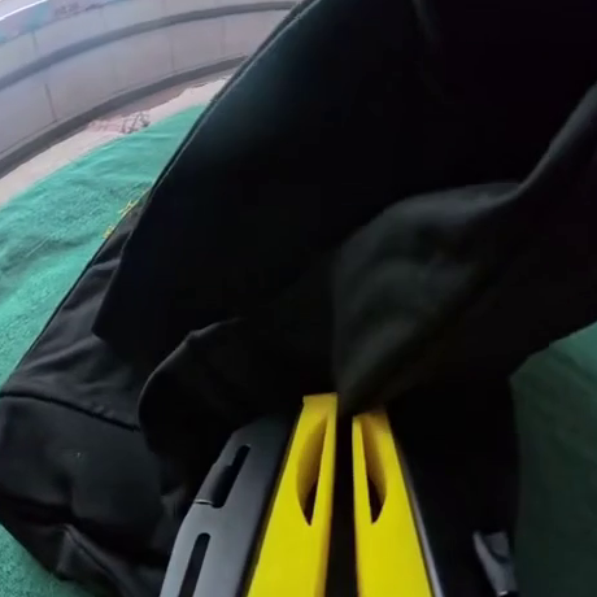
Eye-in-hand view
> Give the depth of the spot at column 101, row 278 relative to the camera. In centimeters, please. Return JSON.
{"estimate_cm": 36}
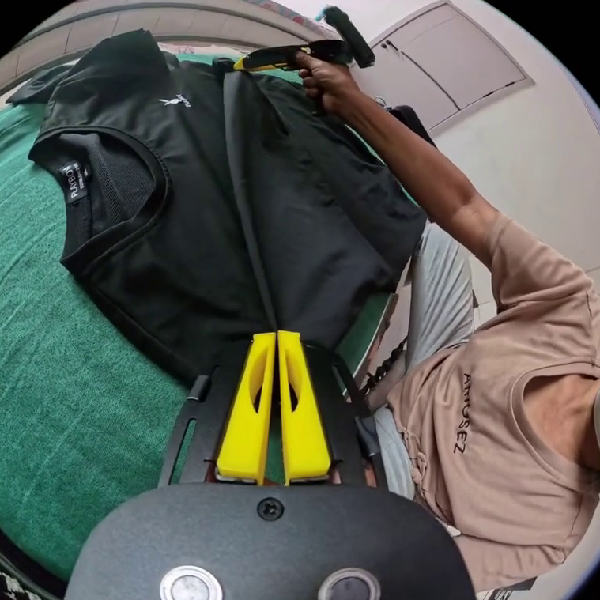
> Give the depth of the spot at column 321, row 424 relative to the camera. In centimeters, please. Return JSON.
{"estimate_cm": 7}
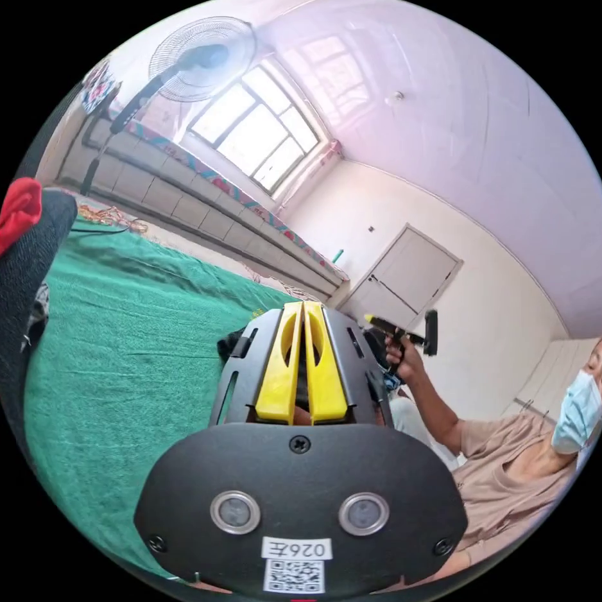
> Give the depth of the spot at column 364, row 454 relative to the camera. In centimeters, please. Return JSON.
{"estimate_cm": 4}
